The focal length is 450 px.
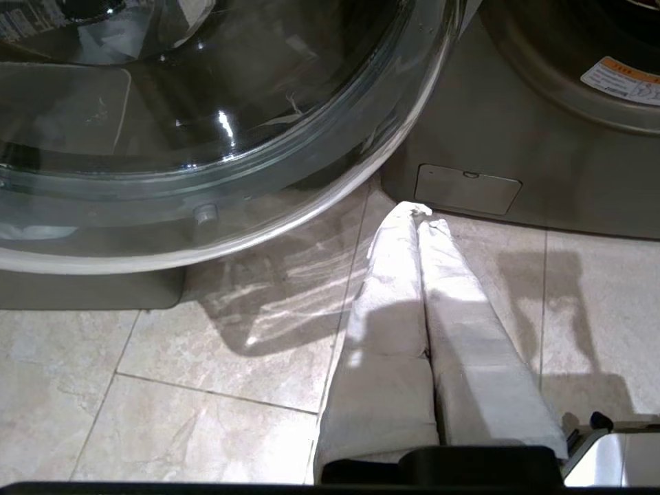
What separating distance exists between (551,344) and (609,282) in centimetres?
15.9

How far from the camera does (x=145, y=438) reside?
0.69m

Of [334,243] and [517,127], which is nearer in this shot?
[517,127]

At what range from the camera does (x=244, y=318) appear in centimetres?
76.1

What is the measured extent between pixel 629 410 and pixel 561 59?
1.736 feet

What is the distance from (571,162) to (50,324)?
0.86 metres

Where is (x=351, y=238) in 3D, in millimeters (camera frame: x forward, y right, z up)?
(810, 39, 16)

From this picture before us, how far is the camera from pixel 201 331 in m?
0.76

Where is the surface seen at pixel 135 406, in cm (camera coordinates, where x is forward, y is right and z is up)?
(71.6, -29.9, -24.7)

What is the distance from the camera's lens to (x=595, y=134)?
550 mm

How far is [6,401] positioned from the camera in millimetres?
738

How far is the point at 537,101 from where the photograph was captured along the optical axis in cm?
52.8

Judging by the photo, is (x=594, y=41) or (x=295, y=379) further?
(x=295, y=379)

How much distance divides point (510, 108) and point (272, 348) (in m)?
0.50

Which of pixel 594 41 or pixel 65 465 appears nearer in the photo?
pixel 594 41

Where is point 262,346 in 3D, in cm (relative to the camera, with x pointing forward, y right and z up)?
(74.0, -10.9, -16.1)

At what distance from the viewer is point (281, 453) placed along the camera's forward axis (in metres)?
0.67

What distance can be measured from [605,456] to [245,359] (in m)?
0.52

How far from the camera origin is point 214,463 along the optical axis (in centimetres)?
66.8

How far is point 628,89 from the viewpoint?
50.9 centimetres

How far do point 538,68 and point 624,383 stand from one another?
0.50 metres
